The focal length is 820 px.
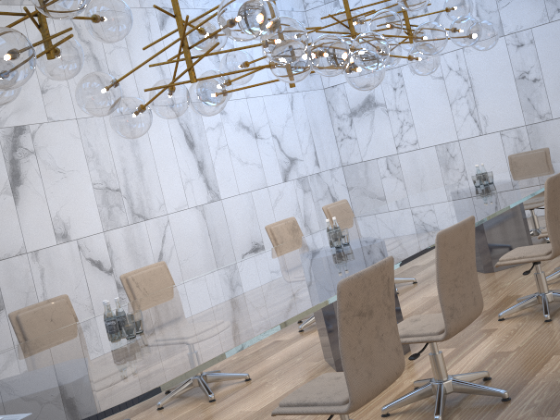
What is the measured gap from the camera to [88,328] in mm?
4976

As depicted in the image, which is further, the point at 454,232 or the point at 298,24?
the point at 298,24

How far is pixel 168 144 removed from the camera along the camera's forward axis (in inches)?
387

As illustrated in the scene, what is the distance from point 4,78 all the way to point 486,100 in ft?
28.9

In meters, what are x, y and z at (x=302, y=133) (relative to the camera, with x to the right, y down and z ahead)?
(0.33, -1.13, 12.11)

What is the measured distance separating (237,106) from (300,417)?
6542 millimetres

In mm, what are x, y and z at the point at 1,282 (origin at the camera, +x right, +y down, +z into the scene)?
(-2621, 680, 7801)

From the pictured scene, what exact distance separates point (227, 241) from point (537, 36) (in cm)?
490

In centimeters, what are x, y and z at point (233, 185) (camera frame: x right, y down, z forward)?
(-60, -32, 1070)

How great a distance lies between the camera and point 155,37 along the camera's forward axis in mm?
9955

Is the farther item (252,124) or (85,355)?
(252,124)

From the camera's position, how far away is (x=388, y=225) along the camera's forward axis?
670 centimetres

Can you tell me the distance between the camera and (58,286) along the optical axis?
327 inches

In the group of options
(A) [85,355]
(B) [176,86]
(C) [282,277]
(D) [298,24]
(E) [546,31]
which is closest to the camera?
(A) [85,355]

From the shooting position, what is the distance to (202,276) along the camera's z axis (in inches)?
247

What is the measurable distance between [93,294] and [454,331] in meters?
5.13

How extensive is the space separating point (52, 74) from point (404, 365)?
8.52ft

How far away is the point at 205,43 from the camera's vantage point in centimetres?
556

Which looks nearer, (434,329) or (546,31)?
(434,329)

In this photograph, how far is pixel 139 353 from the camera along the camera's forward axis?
3.81 m

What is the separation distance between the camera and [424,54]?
6.71m

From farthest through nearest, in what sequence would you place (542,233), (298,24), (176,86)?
(542,233)
(176,86)
(298,24)

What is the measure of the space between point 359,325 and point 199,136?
698 cm
